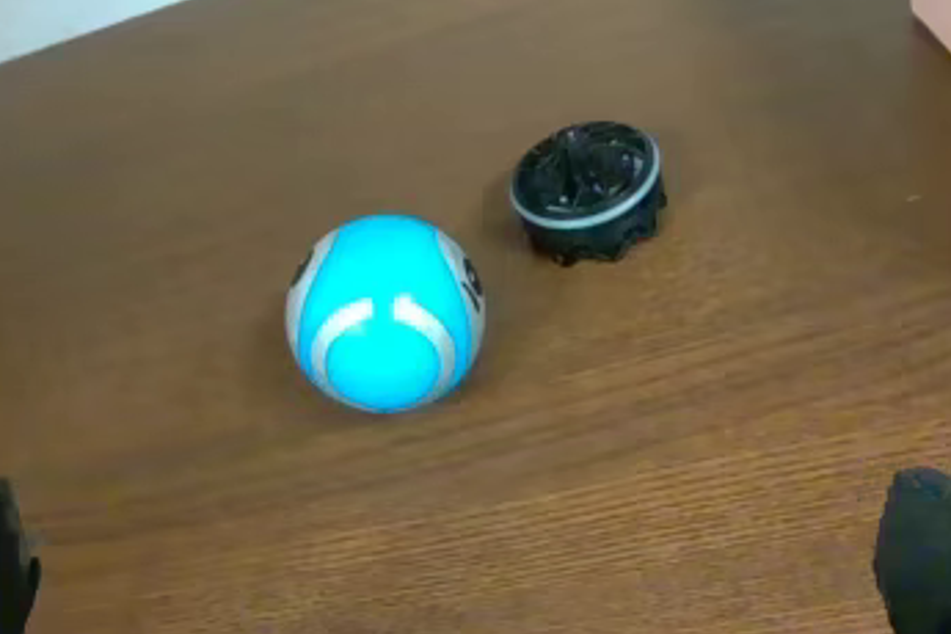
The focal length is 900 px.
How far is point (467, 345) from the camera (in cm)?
26.4
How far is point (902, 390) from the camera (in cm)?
23.5
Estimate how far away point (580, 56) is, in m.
0.40
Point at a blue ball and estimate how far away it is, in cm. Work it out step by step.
Location: (384, 318)
Opposite edges: (385, 216), (385, 412)
Apparent span = 412 − 216 = 196 px
Physical span ≈ 5.7 cm
Depth = focal length × physical span / apparent span = 900 × 5.7 / 196 = 26.2 cm
